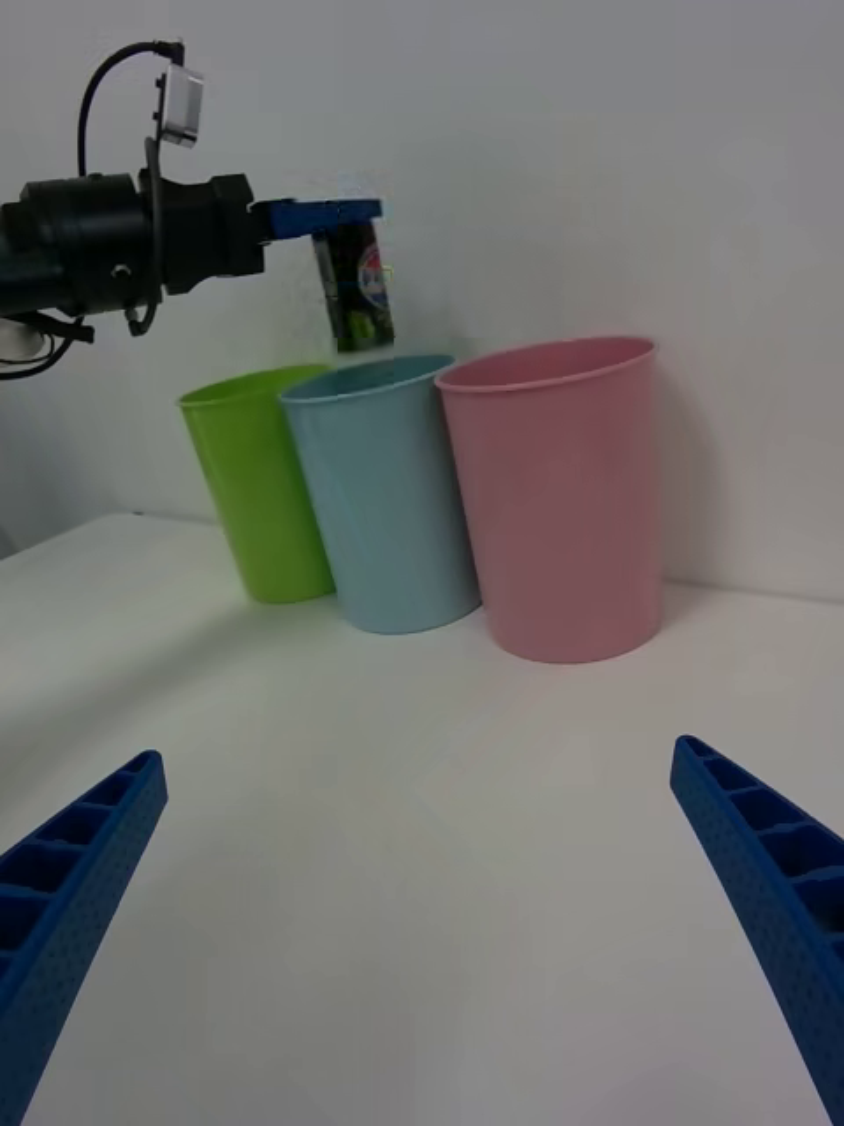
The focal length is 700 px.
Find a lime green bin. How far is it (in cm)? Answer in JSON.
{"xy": [264, 481], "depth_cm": 63.2}
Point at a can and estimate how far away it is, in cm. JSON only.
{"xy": [354, 292], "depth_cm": 51.1}
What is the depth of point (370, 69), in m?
0.546
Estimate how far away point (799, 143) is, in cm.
40.4
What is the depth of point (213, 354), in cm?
80.9
